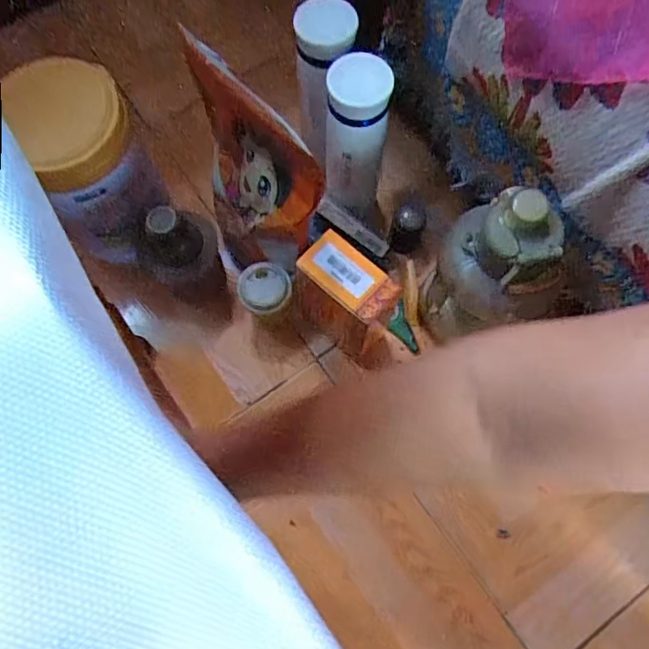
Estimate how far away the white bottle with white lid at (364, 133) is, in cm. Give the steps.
Endpoints: (362, 51), (351, 214)
Physical span ~ 18.2 cm
Span in pixels = sqrt((362 - 351)**2 + (214 - 51)**2) = 163 px
Focal length ~ 540 px
Depth = focal length * physical span / span in pixels = 540 * 18.2 / 163 = 60.3 cm
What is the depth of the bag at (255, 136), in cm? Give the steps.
Endpoints: (195, 37), (242, 270)
Physical span ~ 24.7 cm
Span in pixels = sqrt((242 - 195)**2 + (270 - 37)**2) = 238 px
Depth = focal length * physical span / span in pixels = 540 * 24.7 / 238 = 56.0 cm
